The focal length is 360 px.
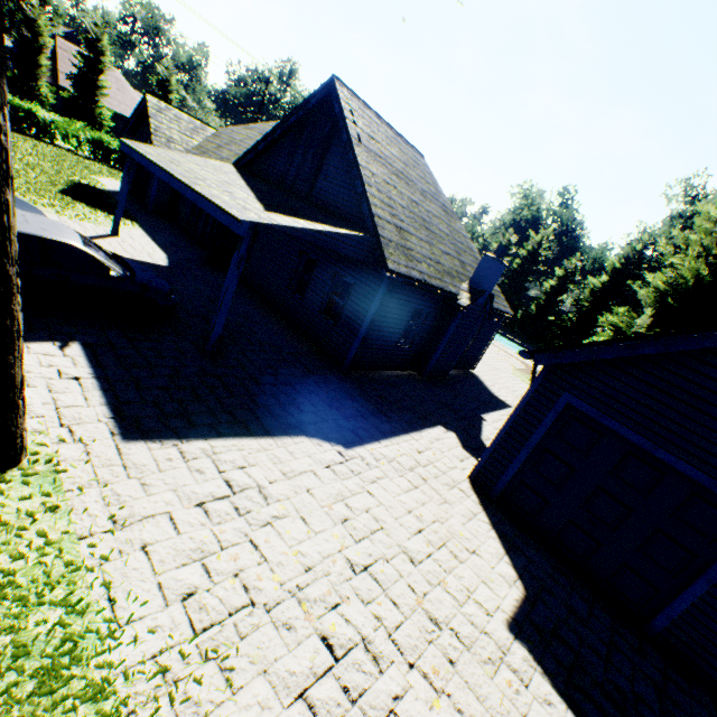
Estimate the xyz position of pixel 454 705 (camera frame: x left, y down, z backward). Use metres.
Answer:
(-1.09, 3.93, -4.07)

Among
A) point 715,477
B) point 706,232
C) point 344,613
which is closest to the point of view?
point 344,613

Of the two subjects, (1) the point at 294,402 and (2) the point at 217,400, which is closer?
(2) the point at 217,400

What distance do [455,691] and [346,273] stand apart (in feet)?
32.6

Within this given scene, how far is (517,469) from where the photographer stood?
8.05m

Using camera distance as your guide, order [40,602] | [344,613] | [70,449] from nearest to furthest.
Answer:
[40,602], [344,613], [70,449]

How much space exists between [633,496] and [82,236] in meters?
12.1

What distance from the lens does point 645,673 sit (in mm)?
5699

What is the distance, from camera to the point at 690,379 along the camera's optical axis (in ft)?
20.4

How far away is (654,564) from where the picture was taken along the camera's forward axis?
6.52 m

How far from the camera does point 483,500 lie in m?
8.17

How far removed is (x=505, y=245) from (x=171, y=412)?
53.9 metres

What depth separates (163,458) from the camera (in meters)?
5.34

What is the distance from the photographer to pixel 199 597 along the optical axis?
391cm

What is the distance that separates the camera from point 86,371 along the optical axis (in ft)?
20.7

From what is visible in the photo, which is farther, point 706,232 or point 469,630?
point 706,232

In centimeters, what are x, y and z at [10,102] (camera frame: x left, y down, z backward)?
(2183, -1607, -2250)

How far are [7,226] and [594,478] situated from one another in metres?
9.44

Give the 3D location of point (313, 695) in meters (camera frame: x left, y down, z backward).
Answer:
(0.45, 3.37, -3.58)

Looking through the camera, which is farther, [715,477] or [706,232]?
[706,232]

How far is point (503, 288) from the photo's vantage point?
50688 mm

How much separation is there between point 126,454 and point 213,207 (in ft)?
18.6

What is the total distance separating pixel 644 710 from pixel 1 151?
9.89 m
